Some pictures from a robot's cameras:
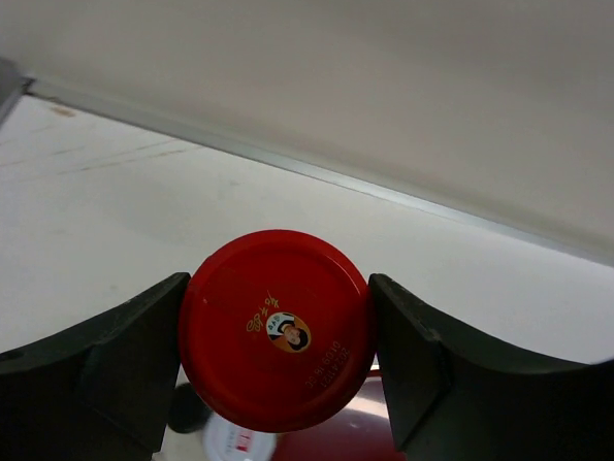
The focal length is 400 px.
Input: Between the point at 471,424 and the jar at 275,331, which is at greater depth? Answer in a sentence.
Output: Between the point at 471,424 and the jar at 275,331, the object deeper in the scene is the jar at 275,331.
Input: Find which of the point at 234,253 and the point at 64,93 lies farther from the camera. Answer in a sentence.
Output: Of the point at 234,253 and the point at 64,93, the camera is farther from the point at 64,93.
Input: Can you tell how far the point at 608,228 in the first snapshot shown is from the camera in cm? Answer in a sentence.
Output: The point at 608,228 in the first snapshot shown lies at roughly 61.2 centimeters from the camera.
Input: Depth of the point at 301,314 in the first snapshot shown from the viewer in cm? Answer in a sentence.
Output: The estimated depth of the point at 301,314 in the first snapshot shown from the camera is 12.5 centimeters.
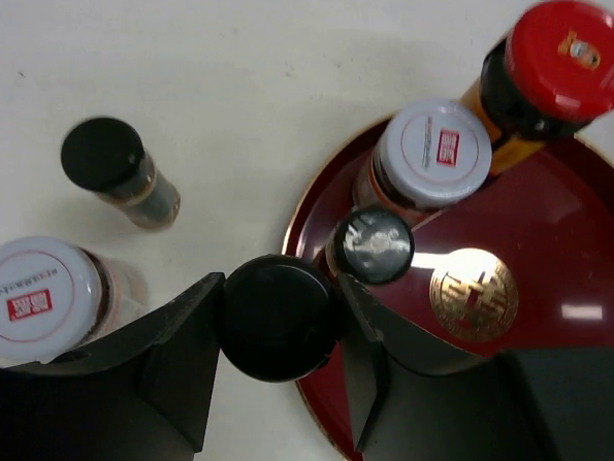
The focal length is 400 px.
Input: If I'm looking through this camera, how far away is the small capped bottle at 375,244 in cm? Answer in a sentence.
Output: The small capped bottle at 375,244 lies at roughly 20.0 centimeters from the camera.
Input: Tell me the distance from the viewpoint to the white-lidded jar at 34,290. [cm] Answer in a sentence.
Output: The estimated depth of the white-lidded jar at 34,290 from the camera is 19.1 centimeters.
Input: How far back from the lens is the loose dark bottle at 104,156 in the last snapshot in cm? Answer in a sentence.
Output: The camera is separated from the loose dark bottle at 104,156 in the last snapshot by 19.9 centimeters.
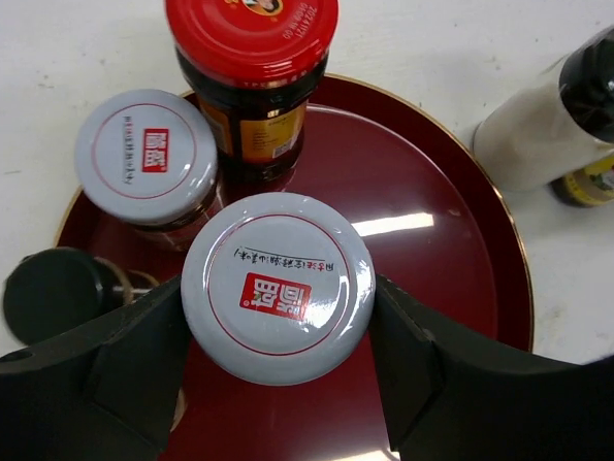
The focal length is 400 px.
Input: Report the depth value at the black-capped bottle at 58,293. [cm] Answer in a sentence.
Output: The black-capped bottle at 58,293 has a depth from the camera of 14.8 centimeters.
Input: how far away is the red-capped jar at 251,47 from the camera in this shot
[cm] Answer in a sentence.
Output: The range from the camera to the red-capped jar at 251,47 is 14.7 centimeters.
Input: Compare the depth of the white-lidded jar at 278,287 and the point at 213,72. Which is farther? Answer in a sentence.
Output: Of the pair the white-lidded jar at 278,287 and the point at 213,72, the one farther out is the point at 213,72.
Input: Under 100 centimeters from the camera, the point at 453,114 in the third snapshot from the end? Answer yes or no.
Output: yes
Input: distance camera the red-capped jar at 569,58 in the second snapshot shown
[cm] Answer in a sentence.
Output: In camera coordinates, the red-capped jar at 569,58 in the second snapshot shown has a depth of 20.0 centimeters.
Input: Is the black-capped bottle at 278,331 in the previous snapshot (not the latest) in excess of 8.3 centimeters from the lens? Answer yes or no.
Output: yes
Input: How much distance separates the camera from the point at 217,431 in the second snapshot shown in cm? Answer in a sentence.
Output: The distance between the lens and the point at 217,431 in the second snapshot shown is 27.2 centimeters.
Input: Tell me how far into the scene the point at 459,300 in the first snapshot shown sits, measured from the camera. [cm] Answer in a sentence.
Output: Looking through the camera, the point at 459,300 in the first snapshot shown is about 56.3 centimeters away.
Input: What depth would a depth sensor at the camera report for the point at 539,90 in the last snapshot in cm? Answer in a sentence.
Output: The point at 539,90 in the last snapshot sits 24.3 centimeters from the camera.
